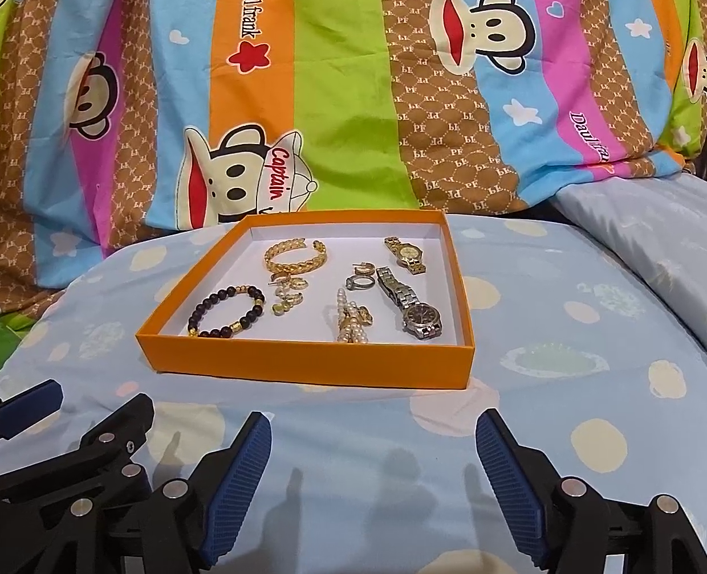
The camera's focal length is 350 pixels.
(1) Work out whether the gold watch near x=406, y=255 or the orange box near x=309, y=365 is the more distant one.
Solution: gold watch
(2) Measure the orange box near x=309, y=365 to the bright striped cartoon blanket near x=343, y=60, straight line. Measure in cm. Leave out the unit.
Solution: 49
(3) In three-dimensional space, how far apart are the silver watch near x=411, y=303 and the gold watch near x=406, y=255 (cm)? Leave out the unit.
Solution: 8
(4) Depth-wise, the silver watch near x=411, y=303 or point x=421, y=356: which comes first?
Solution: point x=421, y=356
